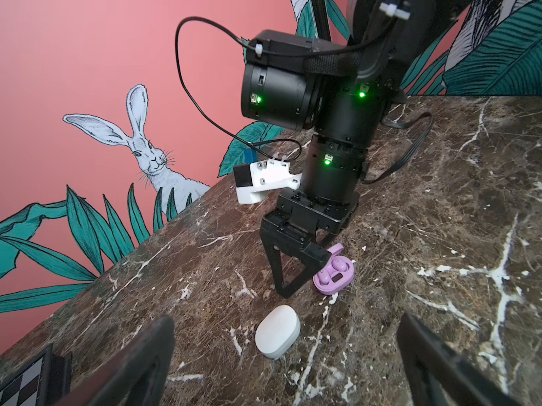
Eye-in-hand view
gap fingertips the charging case at pixel x=279, y=327	214 mm
end effector to the lilac case at pixel x=340, y=265 axial	181 mm
side offset the lilac case at pixel x=340, y=265	right 83 mm
